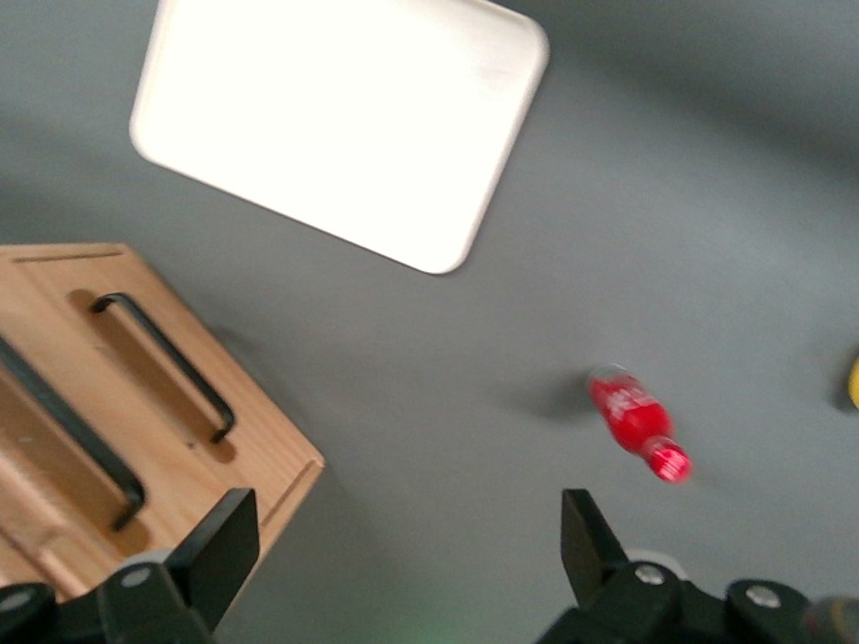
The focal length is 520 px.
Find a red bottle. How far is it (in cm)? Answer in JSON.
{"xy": [639, 421], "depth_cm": 44.4}
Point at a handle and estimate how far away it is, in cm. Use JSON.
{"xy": [121, 298], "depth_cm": 46.6}
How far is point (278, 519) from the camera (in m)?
0.486
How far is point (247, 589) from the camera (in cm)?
66.5
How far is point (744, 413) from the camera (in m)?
0.572
